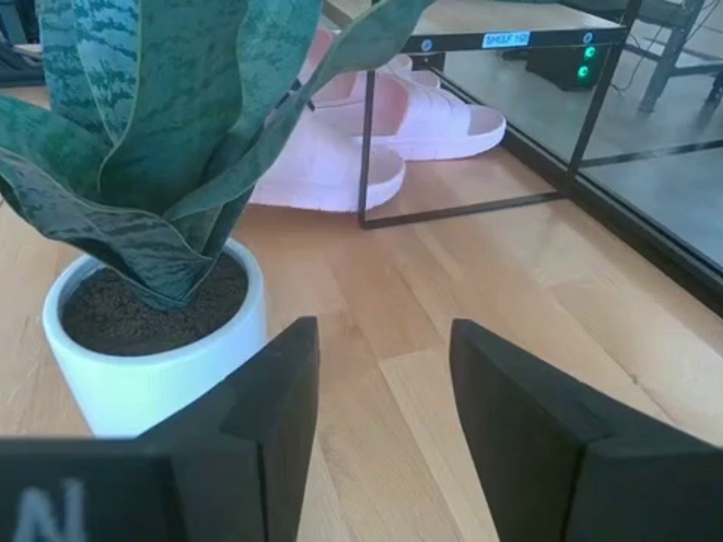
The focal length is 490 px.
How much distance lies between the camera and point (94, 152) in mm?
189

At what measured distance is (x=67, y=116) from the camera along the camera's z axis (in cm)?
19.8

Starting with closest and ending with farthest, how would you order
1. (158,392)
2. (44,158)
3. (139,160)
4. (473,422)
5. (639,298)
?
(473,422), (139,160), (44,158), (158,392), (639,298)

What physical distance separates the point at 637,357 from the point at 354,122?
33.6 centimetres

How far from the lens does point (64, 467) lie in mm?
33

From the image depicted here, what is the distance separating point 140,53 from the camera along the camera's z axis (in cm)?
10.9

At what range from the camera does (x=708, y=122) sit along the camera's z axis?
3039mm

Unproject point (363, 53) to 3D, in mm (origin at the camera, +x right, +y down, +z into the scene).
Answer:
(0, -55, 122)

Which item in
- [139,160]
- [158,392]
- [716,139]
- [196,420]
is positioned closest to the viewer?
[196,420]

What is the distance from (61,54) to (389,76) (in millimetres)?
329

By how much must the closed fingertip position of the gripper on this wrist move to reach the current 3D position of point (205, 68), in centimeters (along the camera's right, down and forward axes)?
(-4.8, -7.4, 2.1)

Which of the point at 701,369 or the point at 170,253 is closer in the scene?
the point at 170,253

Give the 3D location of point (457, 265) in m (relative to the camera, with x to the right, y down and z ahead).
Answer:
(0.071, -0.004, 0.370)

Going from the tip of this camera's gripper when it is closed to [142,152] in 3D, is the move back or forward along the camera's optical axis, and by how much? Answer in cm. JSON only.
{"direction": "forward", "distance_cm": 3.4}

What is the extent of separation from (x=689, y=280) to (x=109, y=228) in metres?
0.383

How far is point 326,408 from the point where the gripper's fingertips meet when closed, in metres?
0.167

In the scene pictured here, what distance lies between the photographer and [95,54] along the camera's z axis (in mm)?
169

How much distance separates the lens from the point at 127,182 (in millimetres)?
158

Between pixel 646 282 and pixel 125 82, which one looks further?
pixel 646 282

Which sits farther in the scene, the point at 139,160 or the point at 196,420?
the point at 139,160

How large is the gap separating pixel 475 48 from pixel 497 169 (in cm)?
16.9

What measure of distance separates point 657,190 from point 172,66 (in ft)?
8.830

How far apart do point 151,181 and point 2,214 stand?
30.6 cm

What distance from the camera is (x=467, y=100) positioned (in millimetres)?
586

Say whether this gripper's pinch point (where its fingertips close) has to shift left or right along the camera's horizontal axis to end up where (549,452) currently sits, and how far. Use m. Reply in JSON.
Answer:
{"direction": "right", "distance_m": 0.020}

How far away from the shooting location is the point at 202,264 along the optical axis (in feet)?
0.650

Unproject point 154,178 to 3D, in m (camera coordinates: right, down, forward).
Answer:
(-0.069, -0.031, 0.159)
